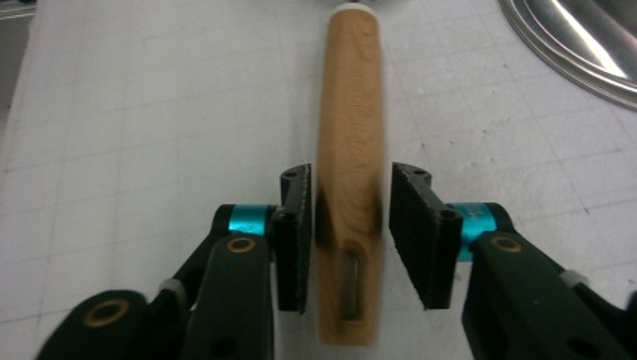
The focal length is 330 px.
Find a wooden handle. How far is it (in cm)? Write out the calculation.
Position in the image: (350, 131)
Edge pixels: (318, 174), (382, 175)
Apparent size = sqrt((382 - 318)^2 + (175 - 174)^2) = 64 px
Real size: about 1.8 cm
Distance = focal length * real size / apparent size = 330 * 1.8 / 64 = 9.3 cm
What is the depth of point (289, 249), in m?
0.067
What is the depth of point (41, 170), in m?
0.132
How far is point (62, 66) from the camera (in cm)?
15.3
